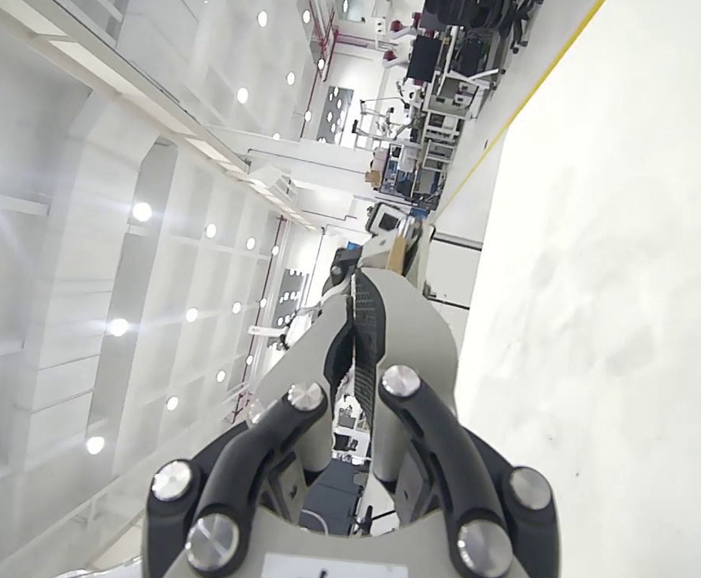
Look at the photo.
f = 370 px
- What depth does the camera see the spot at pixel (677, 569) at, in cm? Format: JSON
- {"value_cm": 15.1}
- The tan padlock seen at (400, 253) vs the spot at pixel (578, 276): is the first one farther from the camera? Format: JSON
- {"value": false}
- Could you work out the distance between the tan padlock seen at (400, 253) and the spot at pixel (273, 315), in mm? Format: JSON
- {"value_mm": 6833}
